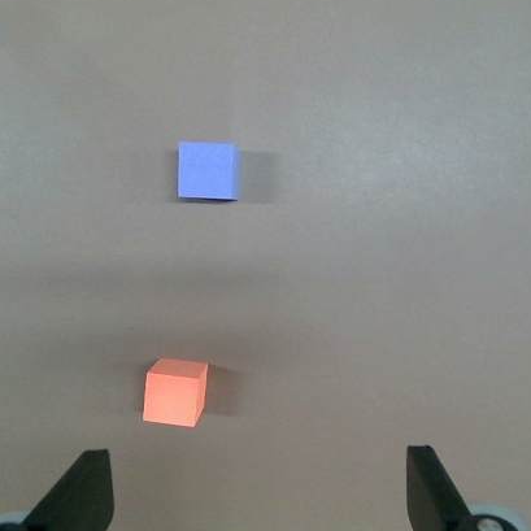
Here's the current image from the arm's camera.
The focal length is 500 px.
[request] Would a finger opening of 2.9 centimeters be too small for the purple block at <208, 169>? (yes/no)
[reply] Yes.
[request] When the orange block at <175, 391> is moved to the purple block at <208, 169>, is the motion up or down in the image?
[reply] up
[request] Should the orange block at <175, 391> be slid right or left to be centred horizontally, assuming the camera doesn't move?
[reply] right
